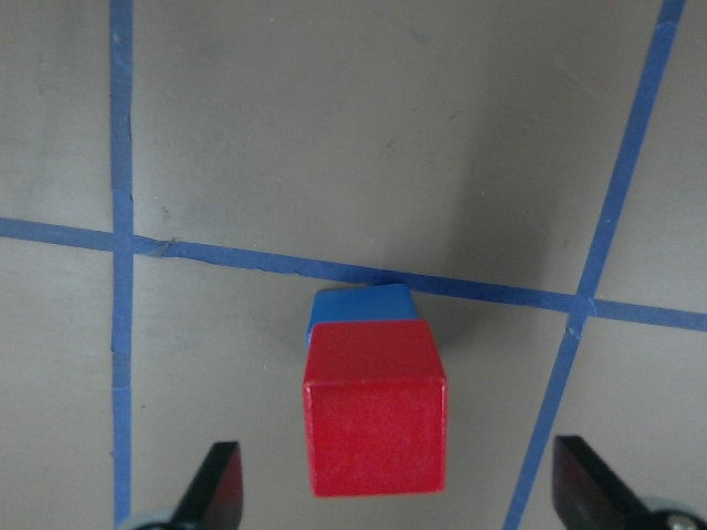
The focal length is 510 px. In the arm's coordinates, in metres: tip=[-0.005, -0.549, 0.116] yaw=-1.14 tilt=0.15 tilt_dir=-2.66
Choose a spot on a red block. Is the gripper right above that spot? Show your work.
Red block: pixel (373, 389)
Spot straight below the gripper: (389, 420)
Error right in the image: about -0.006 m
Error up in the image: about 0.011 m
Image right, in the arm's axes = (cos(yaw), sin(yaw)) = (cos(-1.14), sin(-1.14)) = (0.418, -0.909)
Image up, in the arm's axes = (-sin(yaw), cos(yaw)) = (0.909, 0.418)
Move = error right * image right + error up * image up = -0.006 * (0.418, -0.909) + 0.011 * (0.909, 0.418) = (0.007, 0.010) m
Goal = tip + move = (-0.005, -0.549) + (0.007, 0.010) = (0.002, -0.539) m
Length of the move = sqrt(0.007^2 + 0.010^2) = 0.012 m
Lined up (within 0.02 m)? 0.012 < 0.02, so yes
